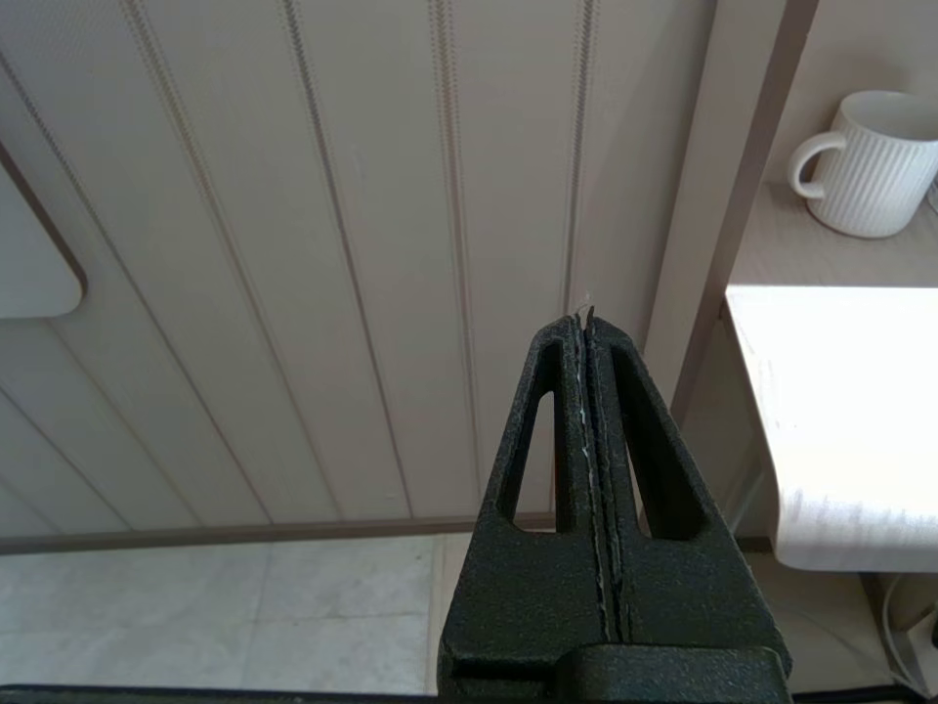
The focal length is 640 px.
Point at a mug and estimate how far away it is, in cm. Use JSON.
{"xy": [886, 143], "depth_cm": 49.6}
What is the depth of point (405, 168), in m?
0.636
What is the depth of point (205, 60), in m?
0.551
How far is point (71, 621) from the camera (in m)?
1.100
